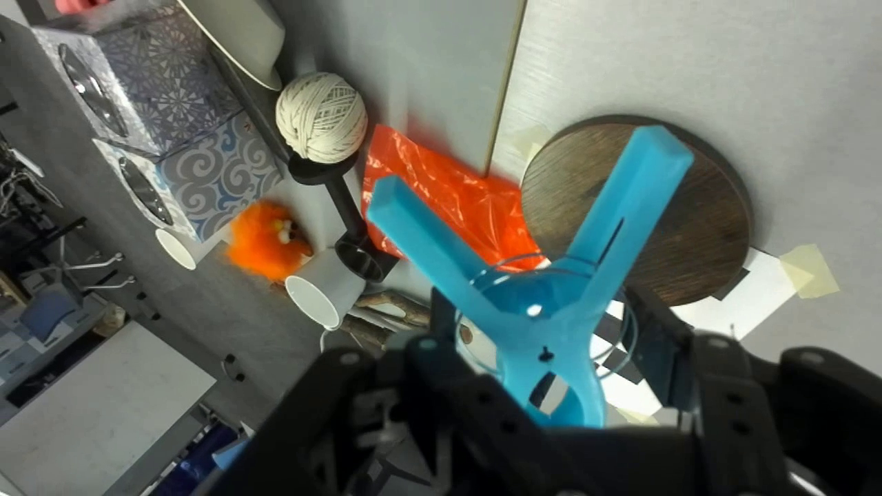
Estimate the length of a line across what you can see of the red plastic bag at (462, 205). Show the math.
True span ≈ 15.9 cm
Edge pixels: (366, 165), (528, 232)
Span in pixels = √((528 − 366)² + (232 − 165)²) = 175 px
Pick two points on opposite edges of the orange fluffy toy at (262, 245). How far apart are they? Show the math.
True span ≈ 9.7 cm
Edge pixels: (238, 266), (293, 221)
Span in pixels = √((293 − 238)² + (266 − 221)²) = 71 px
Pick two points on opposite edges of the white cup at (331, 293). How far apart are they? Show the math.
True span ≈ 8.0 cm
Edge pixels: (304, 266), (347, 310)
Span in pixels = √((347 − 304)² + (310 − 266)²) = 62 px
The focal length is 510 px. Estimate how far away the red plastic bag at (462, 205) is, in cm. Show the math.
Distance from the camera = focal length × true span / span in pixels = 510 × 15.9 / 175 = 46.3 cm
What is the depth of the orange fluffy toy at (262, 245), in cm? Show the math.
Distance from the camera = focal length × true span / span in pixels = 510 × 9.7 / 71 = 69.7 cm
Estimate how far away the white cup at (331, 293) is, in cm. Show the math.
Distance from the camera = focal length × true span / span in pixels = 510 × 8.0 / 62 = 65.8 cm
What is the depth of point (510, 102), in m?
0.380
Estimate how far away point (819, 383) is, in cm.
10.8
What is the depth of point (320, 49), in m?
0.448
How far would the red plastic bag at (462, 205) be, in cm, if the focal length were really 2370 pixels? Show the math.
Distance from the camera = focal length × true span / span in pixels = 2370 × 15.9 / 175 = 215.3 cm
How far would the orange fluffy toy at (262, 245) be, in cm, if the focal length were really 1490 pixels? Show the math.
Distance from the camera = focal length × true span / span in pixels = 1490 × 9.7 / 71 = 203.6 cm
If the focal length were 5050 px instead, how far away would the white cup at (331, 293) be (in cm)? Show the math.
Distance from the camera = focal length × true span / span in pixels = 5050 × 8.0 / 62 = 651.6 cm
